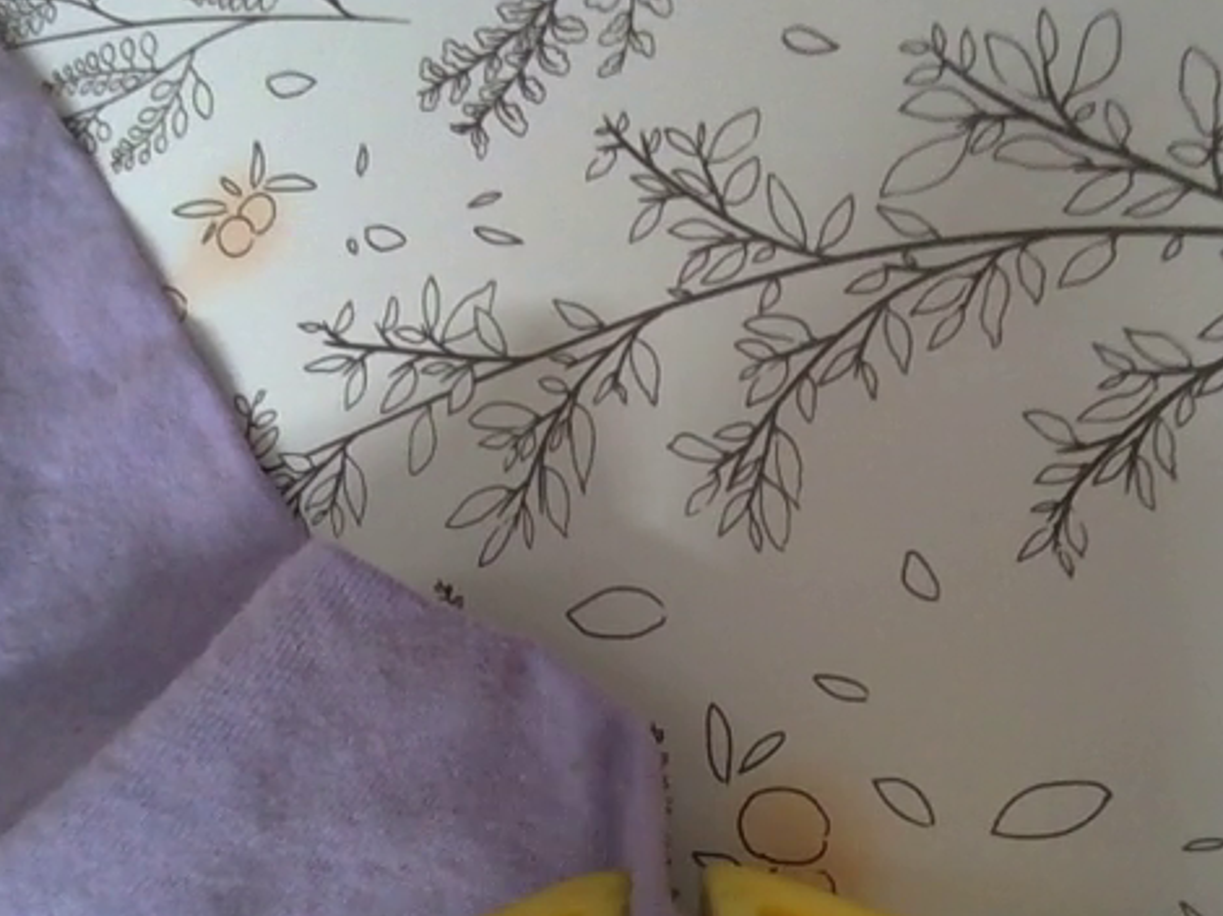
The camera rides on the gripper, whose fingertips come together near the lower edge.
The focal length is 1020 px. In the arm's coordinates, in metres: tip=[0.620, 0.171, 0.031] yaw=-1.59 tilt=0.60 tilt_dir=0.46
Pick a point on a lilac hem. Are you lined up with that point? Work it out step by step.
Lilac hem: at (417, 763)
Going straight down, the gripper lands at: (671, 914)
Error right in the image ≈ -0.023 m
Error up in the image ≈ 0.015 m
Image right, in the arm's axes = (cos(yaw), sin(yaw)) = (cos(-1.59), sin(-1.59)) = (-0.019, -1.000)
Image up, in the arm's axes = (-sin(yaw), cos(yaw)) = (1.000, -0.019)
Move = error right · image right + error up · image up = -0.023 · (-0.019, -1.000) + 0.015 · (1.000, -0.019) = (0.015, 0.023) m
New position = tip + move = (0.620, 0.171) + (0.015, 0.023) = (0.635, 0.194) m
Length of the move = √(0.015² + 0.023²) = 0.027 m
Lined up (within 0.02 m)? 0.027 ≥ 0.02, so no
